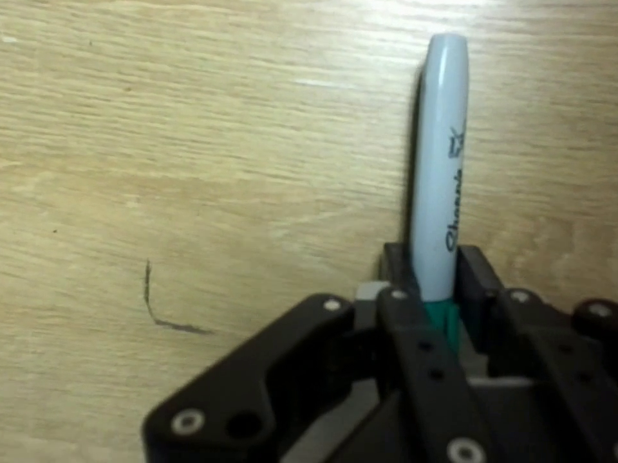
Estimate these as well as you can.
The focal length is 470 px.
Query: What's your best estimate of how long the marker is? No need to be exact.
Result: 9 centimetres
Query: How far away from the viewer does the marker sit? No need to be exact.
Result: 16 centimetres
